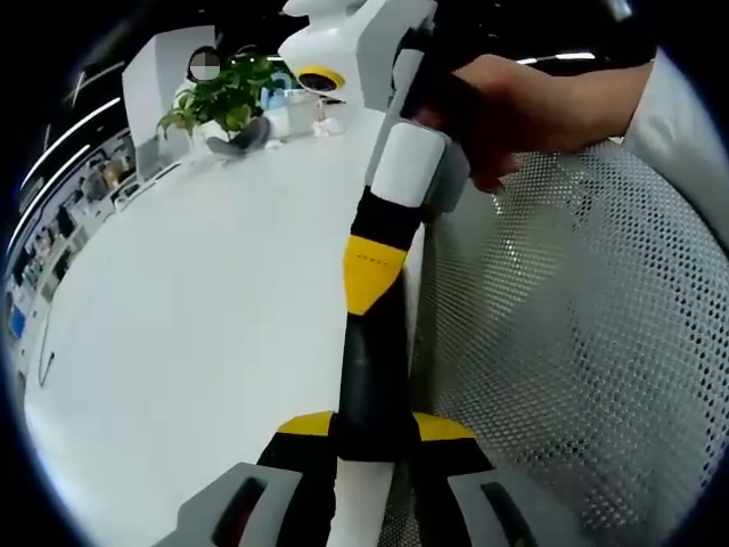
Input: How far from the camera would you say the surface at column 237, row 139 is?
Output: 46.4 centimetres.
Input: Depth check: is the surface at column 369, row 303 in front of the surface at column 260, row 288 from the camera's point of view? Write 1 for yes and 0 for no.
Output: 1
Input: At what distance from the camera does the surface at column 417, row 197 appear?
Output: 8.3 centimetres.
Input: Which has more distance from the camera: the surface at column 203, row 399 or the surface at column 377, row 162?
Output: The surface at column 203, row 399.
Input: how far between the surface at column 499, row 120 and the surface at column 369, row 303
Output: 11.1 centimetres.
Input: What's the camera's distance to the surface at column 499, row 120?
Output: 7.9 centimetres.
